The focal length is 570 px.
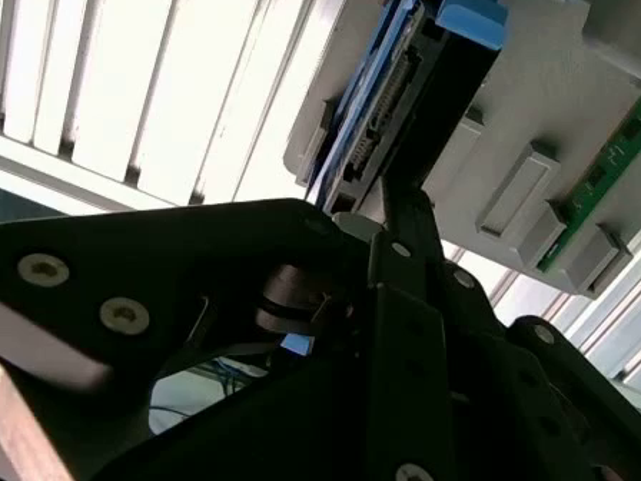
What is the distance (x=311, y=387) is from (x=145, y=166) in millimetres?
286

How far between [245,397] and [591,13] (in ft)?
0.472

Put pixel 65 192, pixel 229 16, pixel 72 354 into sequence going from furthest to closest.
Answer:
pixel 65 192, pixel 229 16, pixel 72 354

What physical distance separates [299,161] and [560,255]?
15.5 centimetres

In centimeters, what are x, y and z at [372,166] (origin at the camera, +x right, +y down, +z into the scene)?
(1.5, -2.1, 16.0)

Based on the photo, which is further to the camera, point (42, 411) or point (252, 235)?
point (252, 235)

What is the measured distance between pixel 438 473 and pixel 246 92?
0.895 ft

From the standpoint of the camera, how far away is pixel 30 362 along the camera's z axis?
7.3 centimetres

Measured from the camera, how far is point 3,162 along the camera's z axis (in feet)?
1.149

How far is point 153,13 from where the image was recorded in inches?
11.63

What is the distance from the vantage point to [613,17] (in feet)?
0.475

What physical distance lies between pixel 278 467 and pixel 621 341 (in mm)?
371

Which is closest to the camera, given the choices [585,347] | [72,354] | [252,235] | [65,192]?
[72,354]

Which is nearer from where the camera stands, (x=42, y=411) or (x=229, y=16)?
(x=42, y=411)

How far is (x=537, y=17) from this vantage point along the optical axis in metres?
0.271

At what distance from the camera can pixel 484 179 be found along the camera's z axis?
31.4cm

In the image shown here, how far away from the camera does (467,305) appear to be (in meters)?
0.116

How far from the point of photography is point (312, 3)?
285 mm

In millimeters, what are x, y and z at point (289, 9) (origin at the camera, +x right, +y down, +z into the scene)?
(-15, -116, 288)

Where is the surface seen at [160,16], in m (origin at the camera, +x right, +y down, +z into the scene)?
(-0.081, -0.114, 0.296)

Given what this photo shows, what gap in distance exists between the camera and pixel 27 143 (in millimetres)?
342

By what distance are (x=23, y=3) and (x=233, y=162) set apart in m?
0.132
